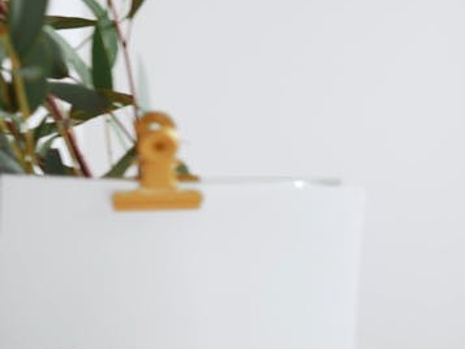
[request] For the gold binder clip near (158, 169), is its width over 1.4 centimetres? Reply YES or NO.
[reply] YES.
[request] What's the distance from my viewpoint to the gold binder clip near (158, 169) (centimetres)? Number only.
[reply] 56.2
